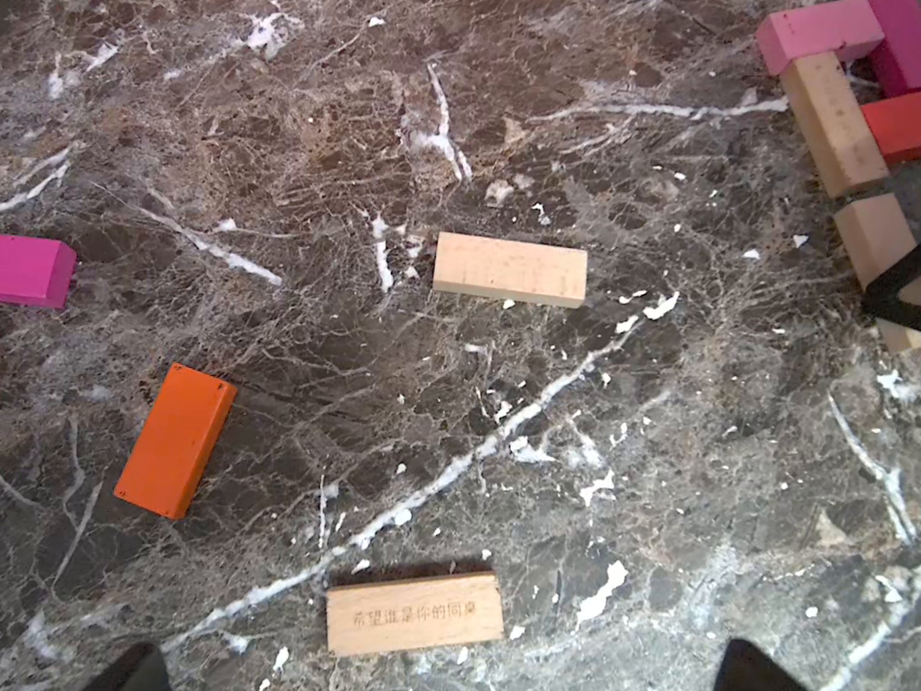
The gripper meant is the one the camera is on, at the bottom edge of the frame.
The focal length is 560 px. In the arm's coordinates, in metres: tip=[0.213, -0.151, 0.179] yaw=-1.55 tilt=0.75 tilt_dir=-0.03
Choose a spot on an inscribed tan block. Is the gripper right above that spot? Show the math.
Inscribed tan block: pixel (414, 612)
Spot straight below the gripper: (420, 583)
Error right in the image ~ -0.003 m
Error up in the image ~ -0.011 m
Image right, in the arm's axes = (cos(yaw), sin(yaw)) = (cos(-1.55), sin(-1.55)) = (0.021, -1.000)
Image up, in the arm's axes = (-sin(yaw), cos(yaw)) = (1.000, 0.021)
Move = error right * image right + error up * image up = -0.003 * (0.021, -1.000) + (-0.011) * (1.000, 0.021) = (-0.011, 0.003) m
Goal = tip + move = (0.213, -0.151) + (-0.011, 0.003) = (0.202, -0.148) m
Distance to move = sqrt((-0.011)**2 + 0.003**2) = 0.011 m
Lined up (within 0.02 m)? 0.011 < 0.02, so yes
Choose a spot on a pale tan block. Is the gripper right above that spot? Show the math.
Pale tan block: pixel (510, 269)
Spot straight below the gripper: (420, 583)
Error right in the image ~ 0.043 m
Error up in the image ~ 0.136 m
Image right, in the arm's axes = (cos(yaw), sin(yaw)) = (cos(-1.55), sin(-1.55)) = (0.021, -1.000)
Image up, in the arm's axes = (-sin(yaw), cos(yaw)) = (1.000, 0.021)
Move = error right * image right + error up * image up = 0.043 * (0.021, -1.000) + 0.136 * (1.000, 0.021) = (0.137, -0.040) m
Goal = tip + move = (0.213, -0.151) + (0.137, -0.040) = (0.350, -0.191) m
Distance to move = sqrt(0.137**2 + (-0.040)**2) = 0.143 m
Lined up (within 0.02 m)? 0.143 >= 0.02, so no
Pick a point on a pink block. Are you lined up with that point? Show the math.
Pink block: pixel (815, 33)
Spot straight below the gripper: (420, 583)
Error right in the image ~ 0.220 m
Error up in the image ~ 0.269 m
Image right, in the arm's axes = (cos(yaw), sin(yaw)) = (cos(-1.55), sin(-1.55)) = (0.021, -1.000)
Image up, in the arm's axes = (-sin(yaw), cos(yaw)) = (1.000, 0.021)
Move = error right * image right + error up * image up = 0.220 * (0.021, -1.000) + 0.269 * (1.000, 0.021) = (0.274, -0.214) m
Goal = tip + move = (0.213, -0.151) + (0.274, -0.214) = (0.487, -0.365) m
Distance to move = sqrt(0.274**2 + (-0.214)**2) = 0.348 m
Lined up (within 0.02 m)? 0.348 >= 0.02, so no
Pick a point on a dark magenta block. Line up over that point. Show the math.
Dark magenta block: pixel (908, 38)
Spot straight below the gripper: (420, 583)
Error right in the image ~ 0.273 m
Error up in the image ~ 0.268 m
Image right, in the arm's axes = (cos(yaw), sin(yaw)) = (cos(-1.55), sin(-1.55)) = (0.021, -1.000)
Image up, in the arm's axes = (-sin(yaw), cos(yaw)) = (1.000, 0.021)
Move = error right * image right + error up * image up = 0.273 * (0.021, -1.000) + 0.268 * (1.000, 0.021) = (0.274, -0.267) m
Goal = tip + move = (0.213, -0.151) + (0.274, -0.267) = (0.487, -0.418) m
Distance to move = sqrt(0.274**2 + (-0.267)**2) = 0.383 m
Lined up before the move (within 0.02 m)? 0.383 >= 0.02, so no
